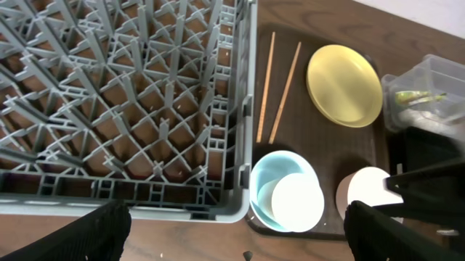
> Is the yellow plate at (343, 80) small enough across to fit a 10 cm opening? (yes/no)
No
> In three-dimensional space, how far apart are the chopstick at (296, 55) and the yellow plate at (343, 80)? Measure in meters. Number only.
0.118
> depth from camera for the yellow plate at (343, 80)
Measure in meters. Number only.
0.504
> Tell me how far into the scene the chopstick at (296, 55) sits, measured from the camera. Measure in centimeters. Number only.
48.8
